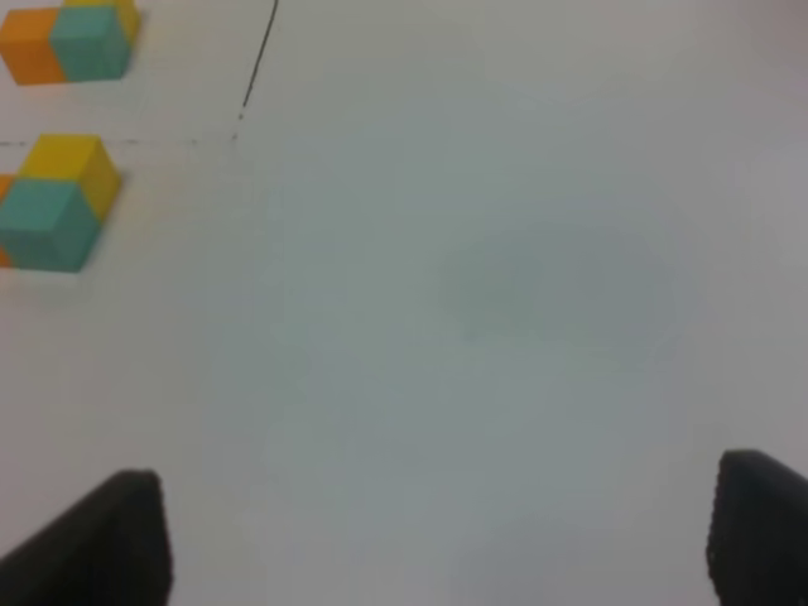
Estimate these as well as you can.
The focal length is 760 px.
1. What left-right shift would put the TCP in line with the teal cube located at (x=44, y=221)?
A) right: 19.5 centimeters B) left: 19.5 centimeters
B
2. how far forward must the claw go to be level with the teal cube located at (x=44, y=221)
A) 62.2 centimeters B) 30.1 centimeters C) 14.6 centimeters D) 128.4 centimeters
B
